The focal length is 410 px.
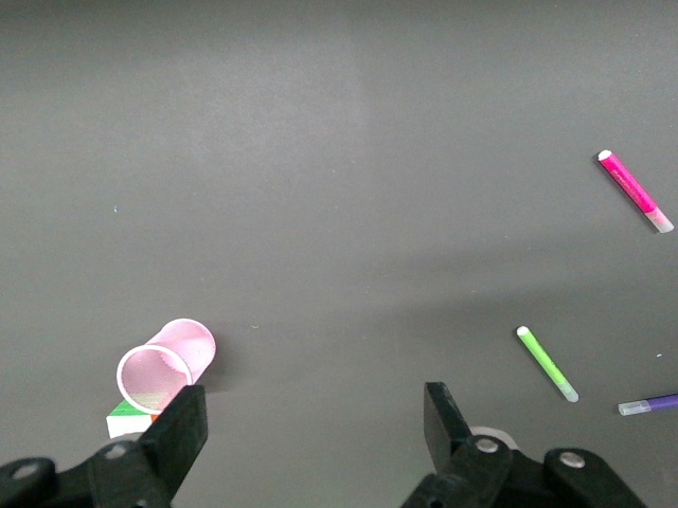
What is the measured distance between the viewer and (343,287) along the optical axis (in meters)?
0.548

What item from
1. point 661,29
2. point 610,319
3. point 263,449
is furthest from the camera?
point 263,449

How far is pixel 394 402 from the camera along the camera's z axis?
581 mm

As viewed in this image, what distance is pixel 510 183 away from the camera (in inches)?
20.02

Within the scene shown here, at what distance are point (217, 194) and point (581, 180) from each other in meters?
0.457

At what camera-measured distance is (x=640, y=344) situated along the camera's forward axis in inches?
21.48

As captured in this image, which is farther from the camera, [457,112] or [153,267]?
[153,267]

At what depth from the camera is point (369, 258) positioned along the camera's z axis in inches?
21.18

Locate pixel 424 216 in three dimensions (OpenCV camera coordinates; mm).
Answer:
(104, -54, 522)

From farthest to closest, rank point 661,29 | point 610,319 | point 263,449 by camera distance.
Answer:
point 263,449
point 610,319
point 661,29

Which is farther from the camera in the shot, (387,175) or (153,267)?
(153,267)

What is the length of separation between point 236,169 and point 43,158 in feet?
0.832

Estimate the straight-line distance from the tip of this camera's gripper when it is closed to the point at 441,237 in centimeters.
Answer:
39.8

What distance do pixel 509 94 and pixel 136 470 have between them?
52.3 cm

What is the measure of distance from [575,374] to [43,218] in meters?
0.750

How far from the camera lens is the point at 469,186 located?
0.512 metres

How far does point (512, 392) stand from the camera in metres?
0.569

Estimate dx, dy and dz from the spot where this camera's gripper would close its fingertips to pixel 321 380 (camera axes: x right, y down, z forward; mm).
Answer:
(-19, 110, 415)

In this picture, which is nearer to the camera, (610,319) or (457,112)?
(457,112)

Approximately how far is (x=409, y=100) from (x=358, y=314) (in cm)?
28.1

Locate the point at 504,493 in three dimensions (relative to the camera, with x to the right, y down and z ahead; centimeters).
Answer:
(4.0, 5.8, 10.0)

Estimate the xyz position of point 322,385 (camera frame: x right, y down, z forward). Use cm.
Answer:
(-2.8, 18.0, 58.1)

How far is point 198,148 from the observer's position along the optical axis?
1.695ft

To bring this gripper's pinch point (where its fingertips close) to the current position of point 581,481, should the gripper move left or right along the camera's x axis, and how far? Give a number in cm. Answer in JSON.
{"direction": "right", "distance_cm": 6.4}

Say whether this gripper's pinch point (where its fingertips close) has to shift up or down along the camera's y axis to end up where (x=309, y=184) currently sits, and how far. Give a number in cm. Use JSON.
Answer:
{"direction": "up", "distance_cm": 15.6}

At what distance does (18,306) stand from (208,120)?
1.253 feet

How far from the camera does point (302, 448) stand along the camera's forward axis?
60.4cm
